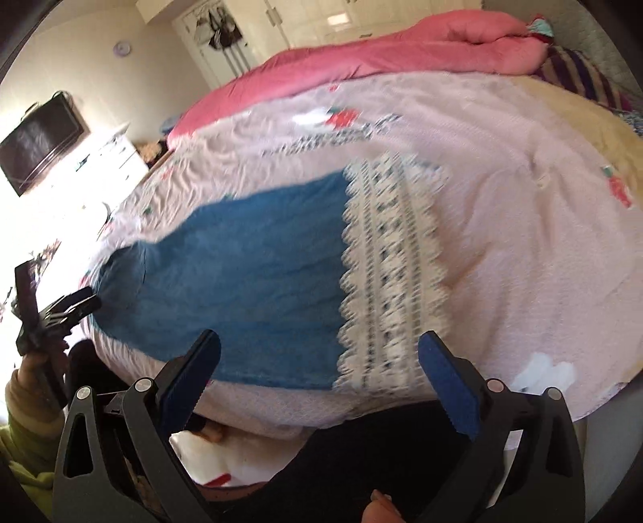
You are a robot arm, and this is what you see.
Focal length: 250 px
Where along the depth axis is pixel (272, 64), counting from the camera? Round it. around 107 cm
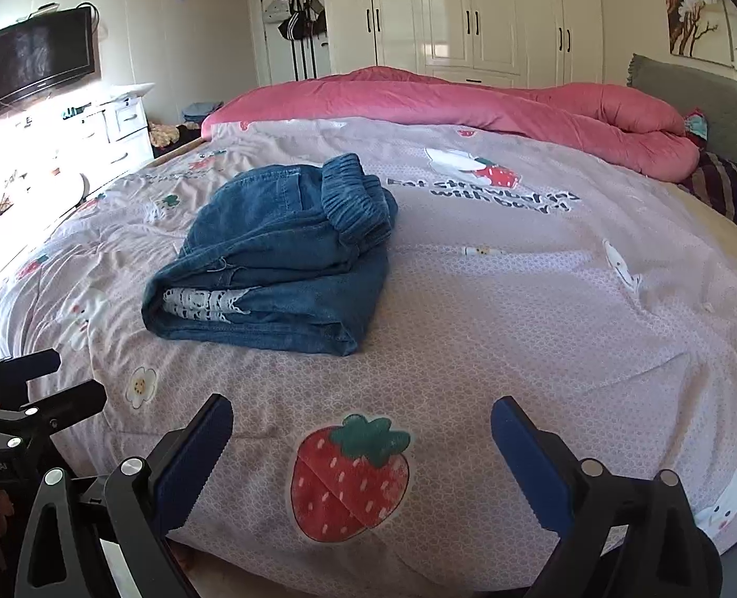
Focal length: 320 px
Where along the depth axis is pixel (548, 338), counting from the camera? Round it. around 18 cm
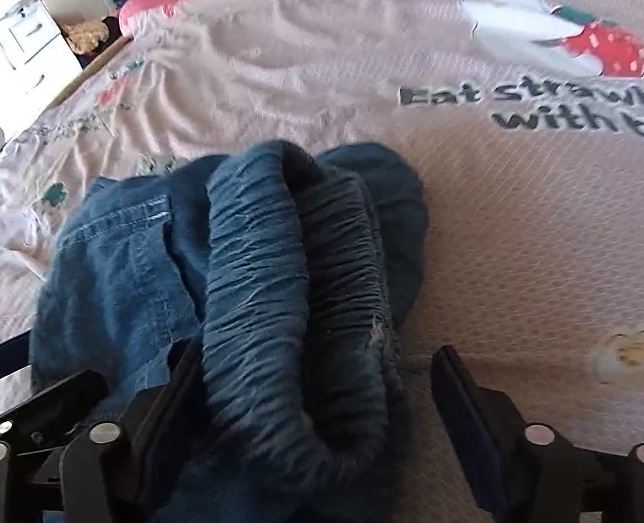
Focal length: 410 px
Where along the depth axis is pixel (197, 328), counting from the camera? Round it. around 14 cm
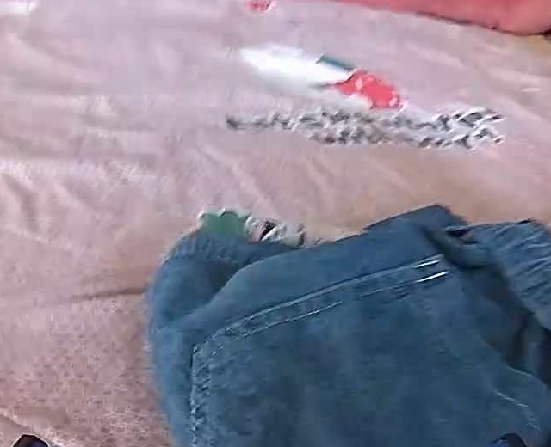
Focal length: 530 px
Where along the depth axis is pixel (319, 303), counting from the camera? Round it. around 18 cm
